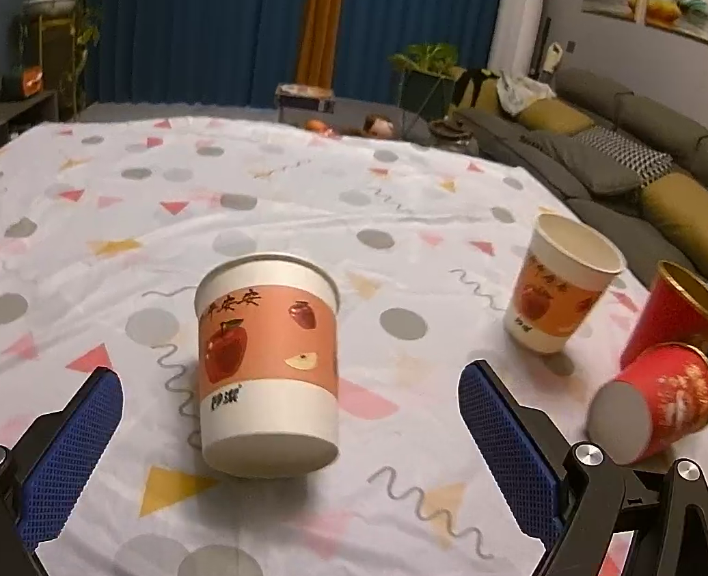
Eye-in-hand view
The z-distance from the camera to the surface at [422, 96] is 49.1in.
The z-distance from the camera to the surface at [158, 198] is 13.1in.
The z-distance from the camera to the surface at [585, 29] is 90.2in.
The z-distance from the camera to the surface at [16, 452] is 2.3in.
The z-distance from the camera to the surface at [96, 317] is 8.3in.
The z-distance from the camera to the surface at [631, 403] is 7.4in.
